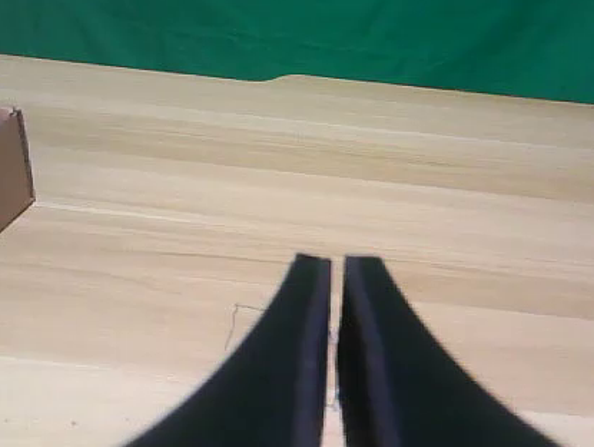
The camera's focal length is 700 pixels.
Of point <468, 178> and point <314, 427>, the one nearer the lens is point <314, 427>.
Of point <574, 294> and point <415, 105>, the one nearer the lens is point <574, 294>.
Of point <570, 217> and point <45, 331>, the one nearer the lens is point <45, 331>.
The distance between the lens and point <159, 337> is 17.7 inches.
